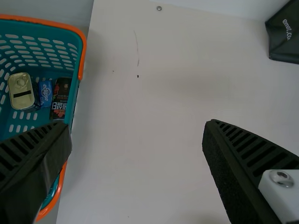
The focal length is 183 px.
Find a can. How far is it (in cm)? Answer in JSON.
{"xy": [21, 91], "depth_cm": 47.1}
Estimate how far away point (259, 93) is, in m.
0.468
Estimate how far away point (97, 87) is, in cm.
41.0
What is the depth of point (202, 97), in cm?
44.1
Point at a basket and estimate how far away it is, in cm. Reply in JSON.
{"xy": [80, 51], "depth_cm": 35.6}
